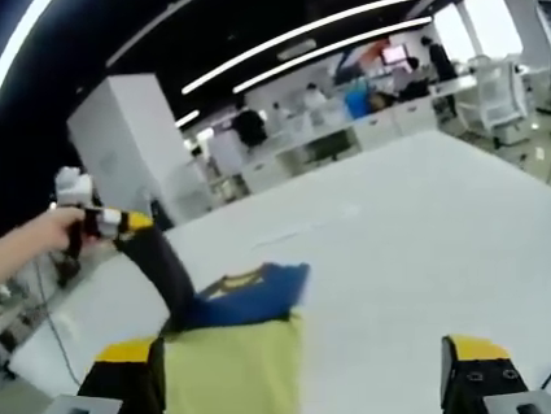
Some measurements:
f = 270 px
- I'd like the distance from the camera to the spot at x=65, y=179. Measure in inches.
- 15 inches
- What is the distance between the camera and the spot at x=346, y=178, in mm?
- 970 millimeters
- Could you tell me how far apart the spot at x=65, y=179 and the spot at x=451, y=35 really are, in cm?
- 906 centimeters
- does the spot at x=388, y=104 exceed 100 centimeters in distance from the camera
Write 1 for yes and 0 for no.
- 1
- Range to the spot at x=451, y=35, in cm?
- 566 centimeters
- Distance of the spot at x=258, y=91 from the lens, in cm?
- 784 centimeters
